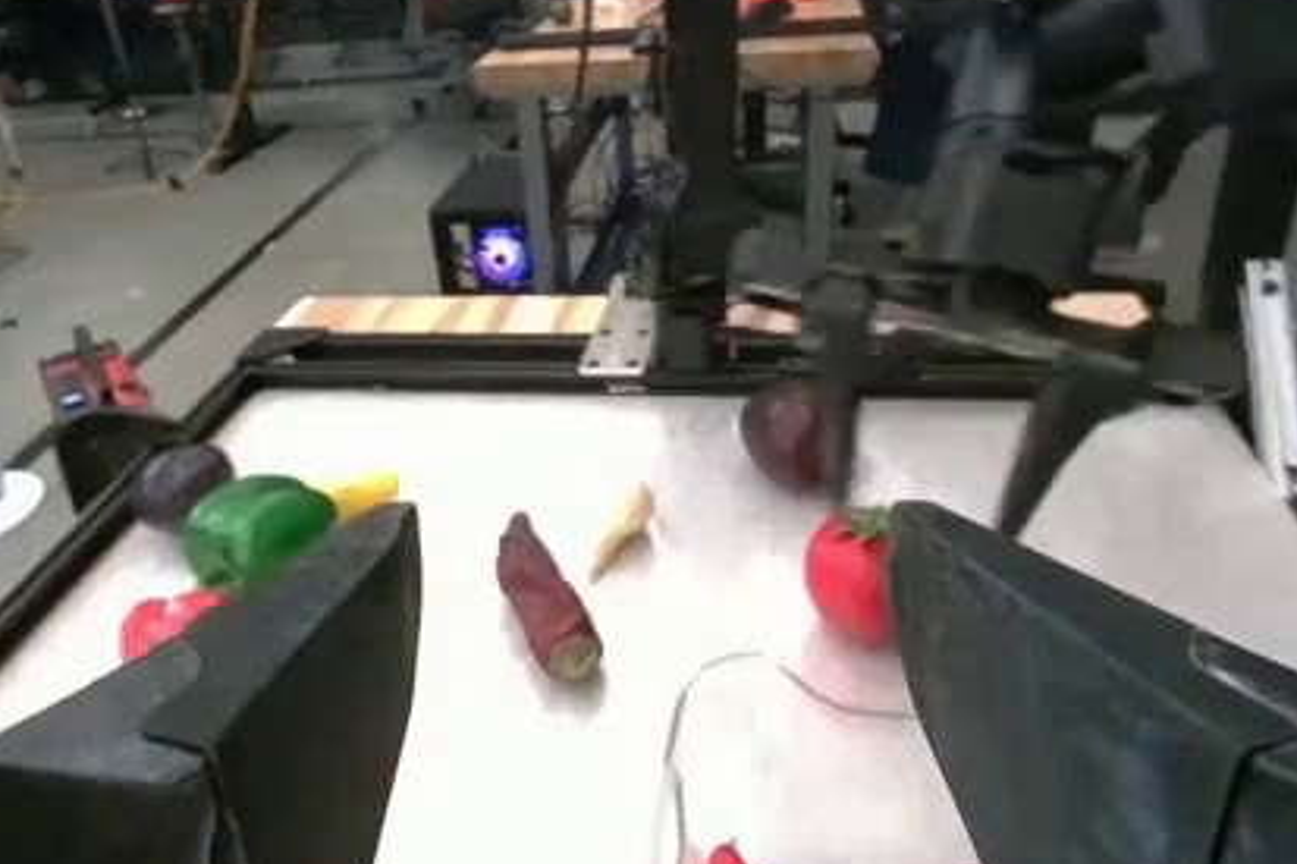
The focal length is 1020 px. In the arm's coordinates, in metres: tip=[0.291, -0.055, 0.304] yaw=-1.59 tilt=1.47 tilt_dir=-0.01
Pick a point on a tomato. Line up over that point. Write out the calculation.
Tomato: pixel (849, 573)
Going straight down, the gripper lands: below the image
Gap right in the image ≈ 0.123 m
Gap up in the image ≈ 0.333 m
Image right, in the arm's axes = (cos(yaw), sin(yaw)) = (cos(-1.59), sin(-1.59)) = (-0.019, -1.000)
Image up, in the arm's axes = (-sin(yaw), cos(yaw)) = (1.000, -0.019)
Move = gap right × image right + gap up × image up = 0.123 × (-0.019, -1.000) + 0.333 × (1.000, -0.019) = (0.331, -0.129) m
New position = tip + move = (0.291, -0.055) + (0.331, -0.129) = (0.622, -0.184) m
Length of the move = √(0.331² + (-0.129)²) = 0.355 m
Lined up to begin with (within 0.02 m)? 0.355 ≥ 0.02, so no
